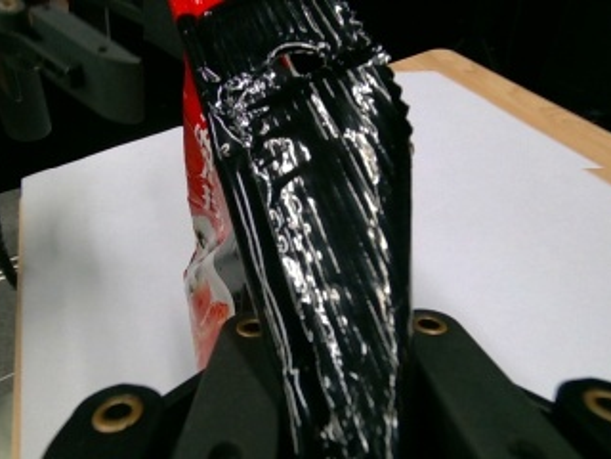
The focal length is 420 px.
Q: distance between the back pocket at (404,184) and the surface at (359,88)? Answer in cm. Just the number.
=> Can't see any back pocket
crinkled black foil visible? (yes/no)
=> Yes
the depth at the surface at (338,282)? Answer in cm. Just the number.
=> 6.6
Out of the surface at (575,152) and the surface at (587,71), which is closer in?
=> surface at (575,152)
